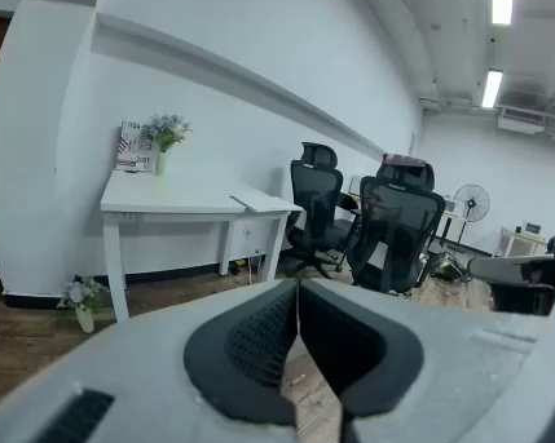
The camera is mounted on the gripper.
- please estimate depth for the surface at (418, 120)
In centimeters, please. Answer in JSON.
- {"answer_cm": 339.7}
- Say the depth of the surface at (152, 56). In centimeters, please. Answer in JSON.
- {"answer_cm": 74.0}
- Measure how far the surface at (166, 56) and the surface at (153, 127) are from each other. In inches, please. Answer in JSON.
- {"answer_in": 17.3}
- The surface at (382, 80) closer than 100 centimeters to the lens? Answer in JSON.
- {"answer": false}
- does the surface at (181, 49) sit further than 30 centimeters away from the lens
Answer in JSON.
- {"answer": true}
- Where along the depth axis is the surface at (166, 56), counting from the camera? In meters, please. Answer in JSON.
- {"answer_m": 0.782}
